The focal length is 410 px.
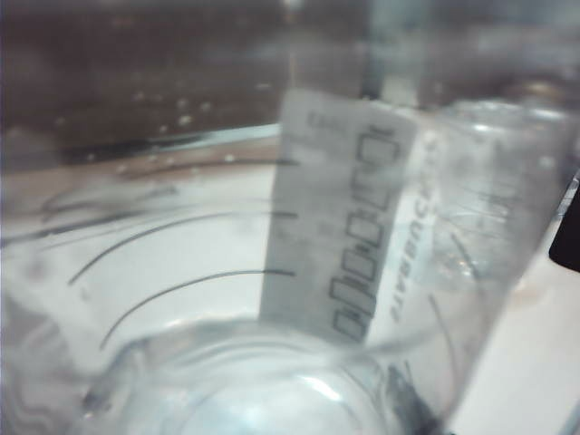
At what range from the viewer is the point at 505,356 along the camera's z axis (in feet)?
0.729

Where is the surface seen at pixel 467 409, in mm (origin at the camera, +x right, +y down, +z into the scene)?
(77, 87, 188)

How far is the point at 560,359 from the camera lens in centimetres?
22.3

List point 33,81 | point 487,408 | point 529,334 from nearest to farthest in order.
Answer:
point 487,408 < point 529,334 < point 33,81

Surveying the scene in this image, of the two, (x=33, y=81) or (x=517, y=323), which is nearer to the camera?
(x=517, y=323)

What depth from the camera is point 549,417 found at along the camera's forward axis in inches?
7.31

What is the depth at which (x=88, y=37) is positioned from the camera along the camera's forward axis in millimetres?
370

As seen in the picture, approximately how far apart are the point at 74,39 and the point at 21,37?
0.138 ft

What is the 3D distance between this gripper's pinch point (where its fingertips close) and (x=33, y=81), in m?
0.376

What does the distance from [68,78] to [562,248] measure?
1.476 feet

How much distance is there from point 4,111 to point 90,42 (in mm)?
95

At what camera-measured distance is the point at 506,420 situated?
183mm

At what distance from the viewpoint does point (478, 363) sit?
0.218 meters

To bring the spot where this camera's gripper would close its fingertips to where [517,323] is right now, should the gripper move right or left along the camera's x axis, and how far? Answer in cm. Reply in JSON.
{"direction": "right", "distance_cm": 14.1}

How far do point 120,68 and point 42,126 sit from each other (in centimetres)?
9.0

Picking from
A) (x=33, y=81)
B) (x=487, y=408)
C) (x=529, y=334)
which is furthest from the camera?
(x=33, y=81)

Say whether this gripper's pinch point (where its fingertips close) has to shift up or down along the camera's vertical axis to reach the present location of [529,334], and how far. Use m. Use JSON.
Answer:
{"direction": "down", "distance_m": 0.030}

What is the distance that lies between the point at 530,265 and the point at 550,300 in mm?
46

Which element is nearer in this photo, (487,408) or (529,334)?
(487,408)

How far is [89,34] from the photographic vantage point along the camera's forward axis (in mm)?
369

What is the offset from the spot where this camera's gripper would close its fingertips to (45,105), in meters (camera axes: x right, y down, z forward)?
(-0.218, -0.140, 0.278)

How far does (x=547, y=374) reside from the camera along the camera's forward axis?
0.211 meters

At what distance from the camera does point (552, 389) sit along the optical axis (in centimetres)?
20.2

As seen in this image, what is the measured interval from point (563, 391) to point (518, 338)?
3.9cm

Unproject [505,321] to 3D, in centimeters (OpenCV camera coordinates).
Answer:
(12.6, 6.2, 25.0)

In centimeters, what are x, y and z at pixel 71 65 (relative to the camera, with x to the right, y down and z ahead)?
(-20.4, -13.7, 37.1)
